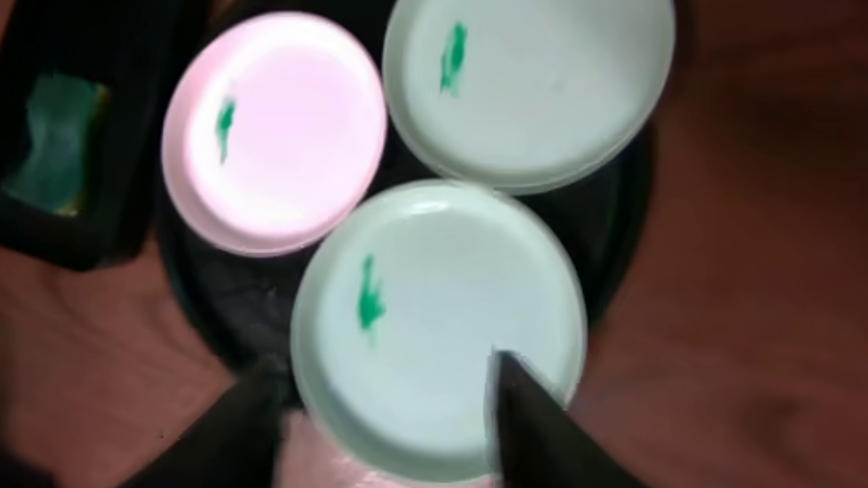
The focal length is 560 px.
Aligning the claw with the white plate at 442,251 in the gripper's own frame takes 4 cm right and 12 cm down.
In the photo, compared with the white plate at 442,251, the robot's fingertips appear lower.
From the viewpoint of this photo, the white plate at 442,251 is 37 cm away.
